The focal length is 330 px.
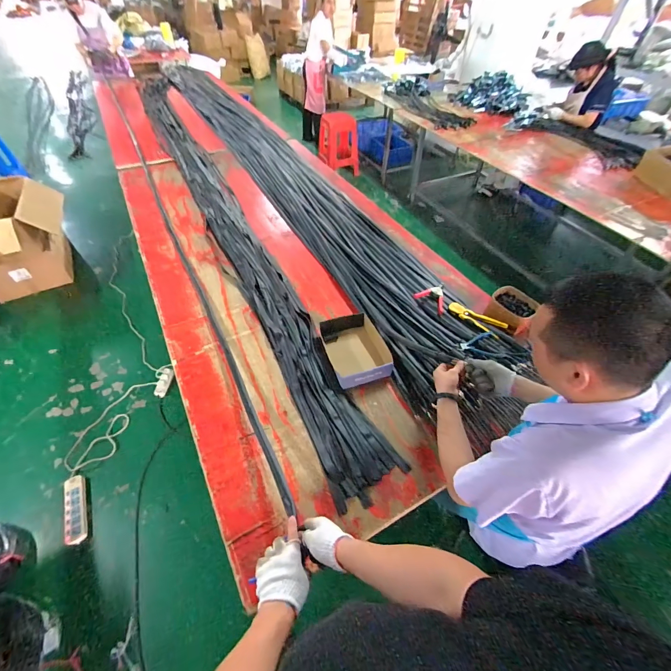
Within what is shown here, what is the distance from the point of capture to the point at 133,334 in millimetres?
2142

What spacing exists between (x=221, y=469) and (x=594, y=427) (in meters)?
0.84

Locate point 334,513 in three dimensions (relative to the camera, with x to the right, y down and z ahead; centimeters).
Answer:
(-0.3, 44.5, 83.1)

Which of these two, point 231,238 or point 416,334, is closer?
point 416,334

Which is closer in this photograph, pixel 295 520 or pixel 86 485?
pixel 295 520

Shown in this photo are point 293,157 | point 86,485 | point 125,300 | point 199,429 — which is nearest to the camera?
point 199,429

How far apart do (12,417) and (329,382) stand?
190.8 centimetres

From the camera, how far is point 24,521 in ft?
4.77

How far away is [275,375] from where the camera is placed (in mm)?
1088

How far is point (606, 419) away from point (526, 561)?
18.13 inches

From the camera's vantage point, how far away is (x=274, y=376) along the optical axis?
108.4 cm

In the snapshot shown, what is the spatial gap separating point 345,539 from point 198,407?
0.62 meters

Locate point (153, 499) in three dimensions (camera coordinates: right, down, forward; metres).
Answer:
(-0.829, 0.747, 1.509)

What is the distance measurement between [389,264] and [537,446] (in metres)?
1.00

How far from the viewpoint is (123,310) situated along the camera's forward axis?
231.5 centimetres

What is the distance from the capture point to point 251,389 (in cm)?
105.1

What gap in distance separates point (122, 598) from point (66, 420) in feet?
3.17

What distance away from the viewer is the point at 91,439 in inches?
67.04

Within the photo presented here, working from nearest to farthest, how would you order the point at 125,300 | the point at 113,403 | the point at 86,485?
the point at 86,485 < the point at 113,403 < the point at 125,300

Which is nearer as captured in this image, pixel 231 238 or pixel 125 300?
pixel 231 238

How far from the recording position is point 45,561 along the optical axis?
1.35 meters

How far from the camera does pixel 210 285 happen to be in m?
1.39

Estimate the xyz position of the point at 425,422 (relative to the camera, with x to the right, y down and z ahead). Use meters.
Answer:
(0.262, 0.255, 0.970)
